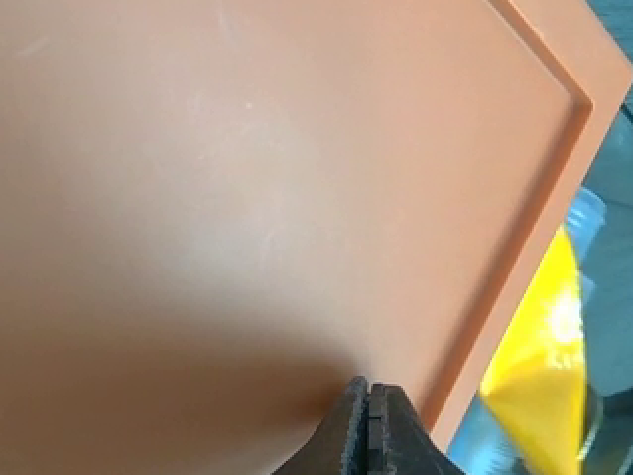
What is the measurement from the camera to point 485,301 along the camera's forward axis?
0.536ft

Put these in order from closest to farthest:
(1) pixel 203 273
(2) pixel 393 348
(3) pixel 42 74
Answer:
(3) pixel 42 74 → (1) pixel 203 273 → (2) pixel 393 348

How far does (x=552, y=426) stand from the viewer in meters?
0.228

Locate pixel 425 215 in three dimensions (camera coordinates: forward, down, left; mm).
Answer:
(148, -4, -21)

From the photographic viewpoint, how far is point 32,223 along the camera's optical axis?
105mm

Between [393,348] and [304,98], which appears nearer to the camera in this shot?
[304,98]

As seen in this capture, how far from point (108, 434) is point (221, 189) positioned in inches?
1.60

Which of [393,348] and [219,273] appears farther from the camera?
[393,348]

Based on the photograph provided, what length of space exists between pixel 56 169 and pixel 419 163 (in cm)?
6.5

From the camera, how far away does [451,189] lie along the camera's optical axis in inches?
5.92

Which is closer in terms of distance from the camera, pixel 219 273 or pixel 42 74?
pixel 42 74

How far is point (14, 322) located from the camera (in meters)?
0.107

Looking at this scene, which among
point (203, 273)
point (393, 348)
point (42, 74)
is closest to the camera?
point (42, 74)

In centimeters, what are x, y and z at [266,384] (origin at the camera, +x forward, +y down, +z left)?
(13.5, 2.5, 0.8)

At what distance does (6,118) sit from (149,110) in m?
0.019

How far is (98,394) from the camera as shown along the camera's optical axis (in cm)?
11.6

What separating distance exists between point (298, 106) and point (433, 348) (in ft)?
0.198

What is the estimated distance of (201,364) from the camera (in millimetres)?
126

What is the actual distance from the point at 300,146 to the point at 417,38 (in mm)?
29

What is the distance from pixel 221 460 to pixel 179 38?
2.71 inches

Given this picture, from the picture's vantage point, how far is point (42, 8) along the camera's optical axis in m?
0.100

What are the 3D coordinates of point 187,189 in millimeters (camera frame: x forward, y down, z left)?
(117, -7, 19)

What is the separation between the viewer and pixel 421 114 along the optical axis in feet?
0.463
